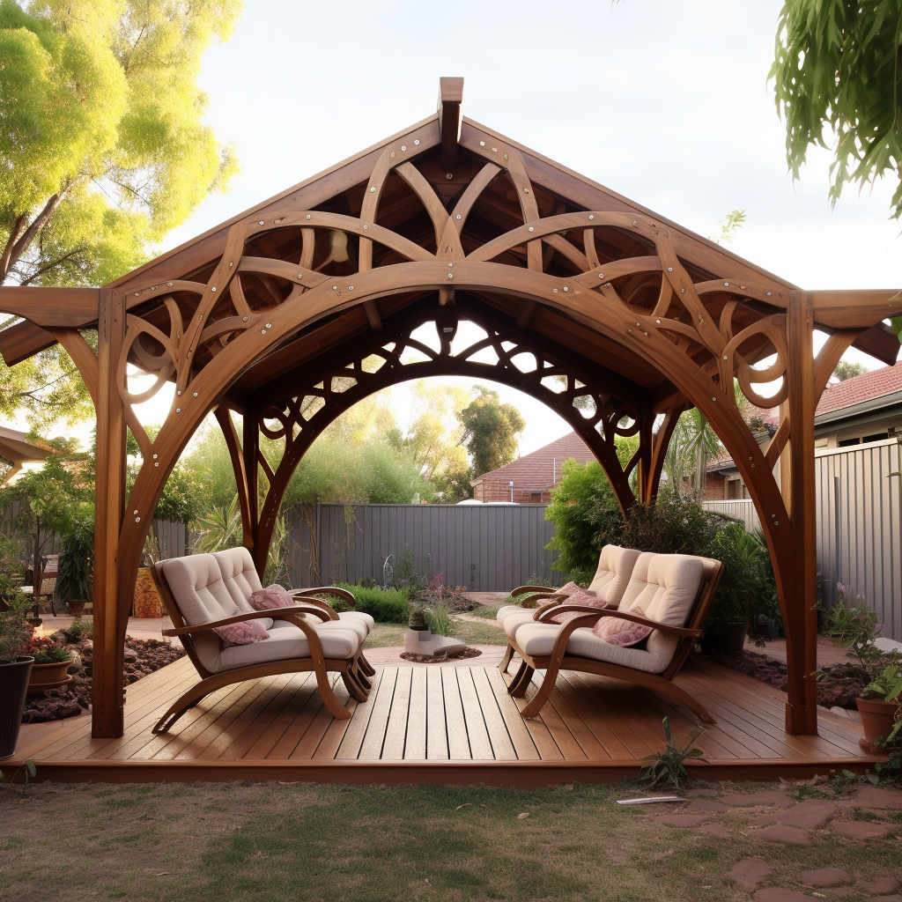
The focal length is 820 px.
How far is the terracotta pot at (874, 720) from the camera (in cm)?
397.7
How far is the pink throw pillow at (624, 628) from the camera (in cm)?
473.8
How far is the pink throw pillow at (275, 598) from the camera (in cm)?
562.9
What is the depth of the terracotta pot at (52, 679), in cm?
528.9
